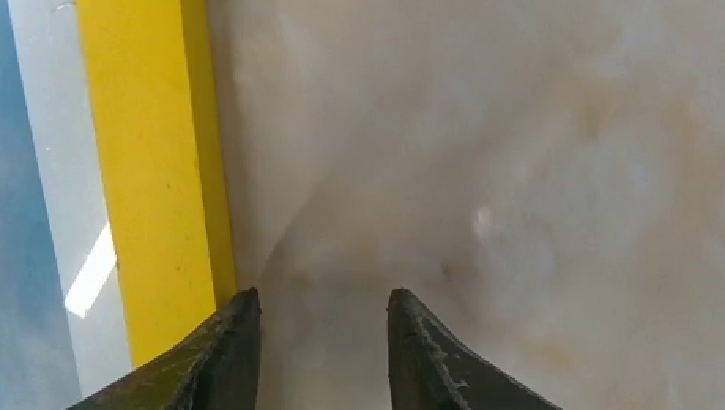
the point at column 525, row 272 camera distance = 15.5 cm
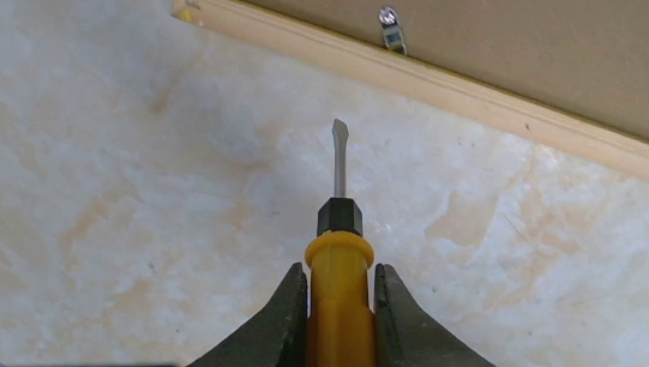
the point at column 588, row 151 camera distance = 23.5 cm
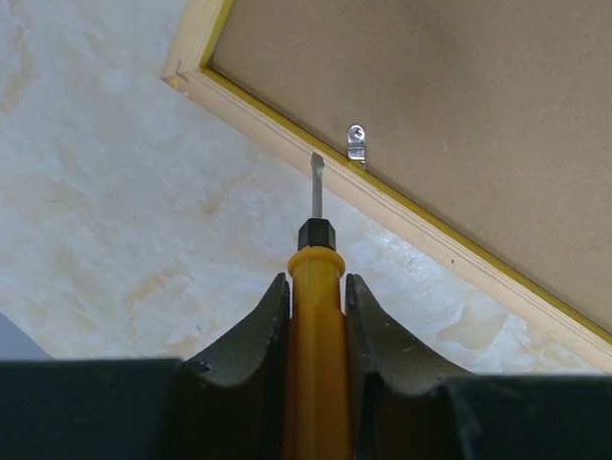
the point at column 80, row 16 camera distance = 22.3 cm
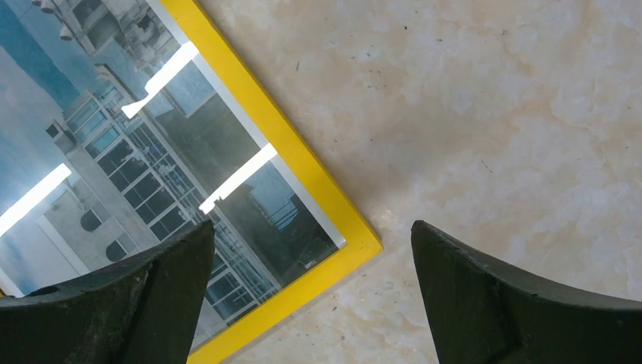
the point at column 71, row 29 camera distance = 26.5 cm
